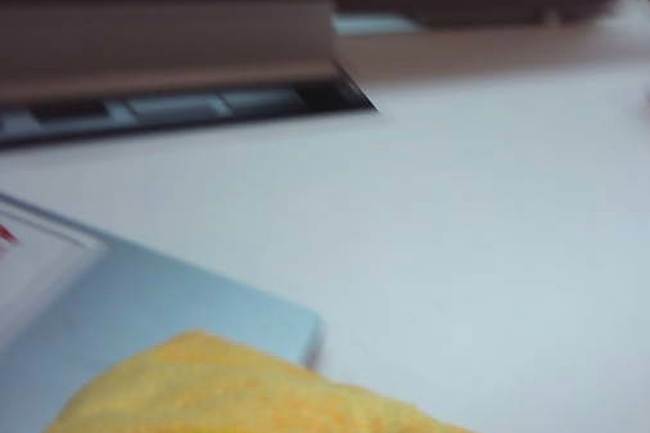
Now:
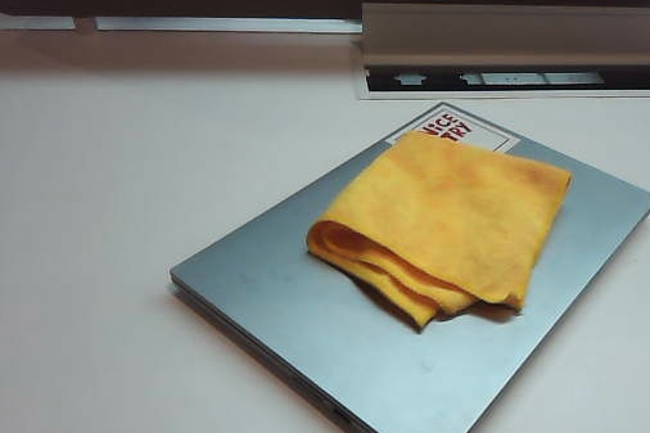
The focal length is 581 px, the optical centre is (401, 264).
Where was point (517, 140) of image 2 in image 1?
[102, 251]
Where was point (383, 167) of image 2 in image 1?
out of view
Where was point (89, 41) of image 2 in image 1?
out of view
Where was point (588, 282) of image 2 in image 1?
out of view
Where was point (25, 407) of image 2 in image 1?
out of view
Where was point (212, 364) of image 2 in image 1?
out of view
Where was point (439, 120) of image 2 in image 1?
out of view
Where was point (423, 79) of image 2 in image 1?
out of view
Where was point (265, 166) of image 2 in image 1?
out of view
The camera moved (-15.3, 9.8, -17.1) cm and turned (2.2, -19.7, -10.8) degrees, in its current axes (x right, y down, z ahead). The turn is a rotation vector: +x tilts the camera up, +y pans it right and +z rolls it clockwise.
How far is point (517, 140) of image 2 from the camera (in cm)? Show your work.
Same point in image 1: (102, 251)
Lens distortion: small
With the camera's turn undone = (102, 251) rotated by (-2.2, 19.7, 10.8) degrees = (328, 241)
Parallax in x = 328 − 517 = -189 px
Pixels from centre = 328 − 401 = -73 px
Depth = (focal length × move right − pixels from centre × move ahead) ÷ parallax = (581 × (-15.3) − (-73) × (-17.1)) ÷ (-189) = (-8889.3 − 1248.3) ÷ (-189) = -10137.6 ÷ (-189) = 53.6 cm
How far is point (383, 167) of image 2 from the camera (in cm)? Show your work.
Same point in image 1: out of view, so can't triangulate
Estimated depth ≈ 45.8 cm
